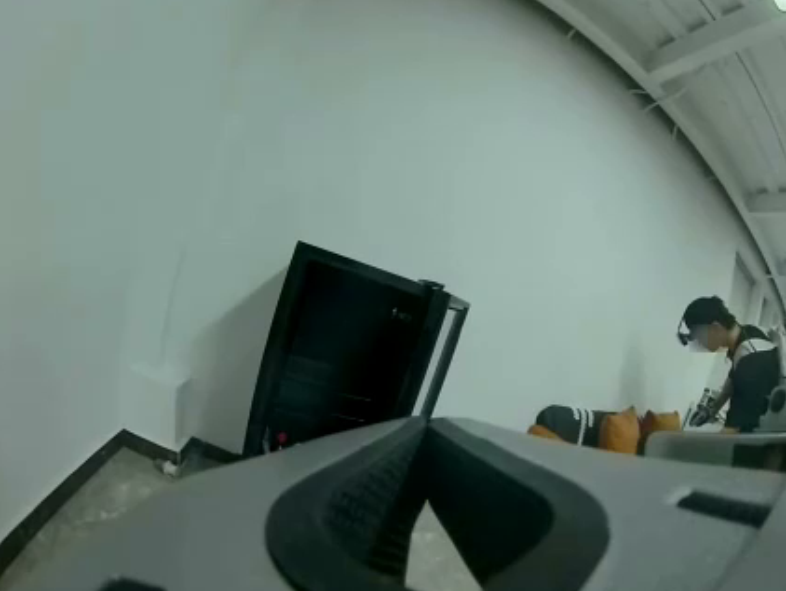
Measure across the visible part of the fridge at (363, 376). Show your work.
True size ≈ 41.1 cm
Edge pixels: (265, 346), (420, 394)
Size in the image = √((420 − 265)² + (394 − 346)²) = 162 px
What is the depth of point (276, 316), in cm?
62.6
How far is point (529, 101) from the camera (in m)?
1.22
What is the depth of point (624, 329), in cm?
151.7
